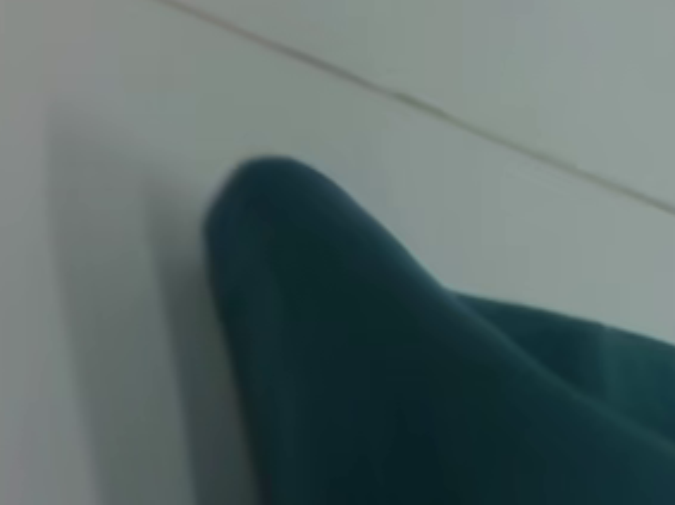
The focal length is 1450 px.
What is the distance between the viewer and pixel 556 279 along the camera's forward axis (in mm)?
340

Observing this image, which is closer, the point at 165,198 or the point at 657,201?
the point at 165,198

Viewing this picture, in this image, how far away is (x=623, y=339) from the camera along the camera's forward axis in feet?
1.098

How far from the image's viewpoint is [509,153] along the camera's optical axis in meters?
0.357

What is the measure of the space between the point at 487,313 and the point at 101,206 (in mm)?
94

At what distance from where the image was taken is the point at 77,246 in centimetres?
25.0

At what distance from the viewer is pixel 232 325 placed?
0.247 meters

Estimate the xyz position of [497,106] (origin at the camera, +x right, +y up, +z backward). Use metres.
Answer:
(0.040, 0.036, -0.365)

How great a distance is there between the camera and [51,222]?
0.816ft

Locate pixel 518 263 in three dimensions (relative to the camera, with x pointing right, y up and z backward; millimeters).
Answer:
(42, -2, -334)

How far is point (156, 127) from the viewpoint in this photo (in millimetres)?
280

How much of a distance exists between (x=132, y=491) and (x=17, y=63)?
0.085 meters

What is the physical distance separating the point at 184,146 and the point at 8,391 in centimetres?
7.5

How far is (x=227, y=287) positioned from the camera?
0.248 meters

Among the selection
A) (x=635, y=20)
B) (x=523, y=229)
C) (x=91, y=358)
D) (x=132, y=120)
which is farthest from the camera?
(x=635, y=20)

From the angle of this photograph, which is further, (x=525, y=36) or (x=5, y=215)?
(x=525, y=36)

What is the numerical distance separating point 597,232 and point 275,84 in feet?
0.324

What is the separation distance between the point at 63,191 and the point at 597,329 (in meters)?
0.134

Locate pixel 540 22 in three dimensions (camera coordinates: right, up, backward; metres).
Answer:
(0.055, 0.063, -0.404)

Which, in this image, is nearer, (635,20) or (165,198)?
(165,198)

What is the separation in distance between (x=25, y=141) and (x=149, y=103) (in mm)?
34

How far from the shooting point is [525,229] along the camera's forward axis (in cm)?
34.4

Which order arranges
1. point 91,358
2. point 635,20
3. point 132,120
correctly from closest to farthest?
point 91,358 → point 132,120 → point 635,20
